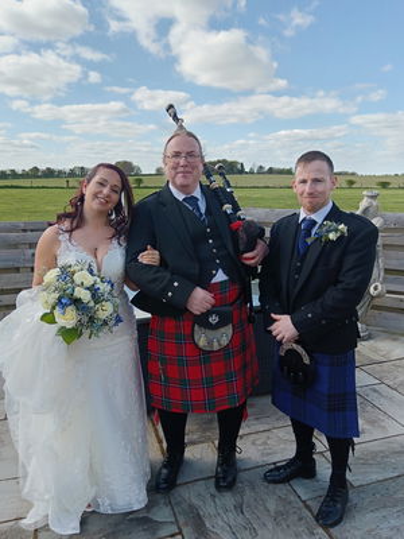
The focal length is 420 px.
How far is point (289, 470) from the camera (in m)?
2.228
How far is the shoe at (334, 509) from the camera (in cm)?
207.6
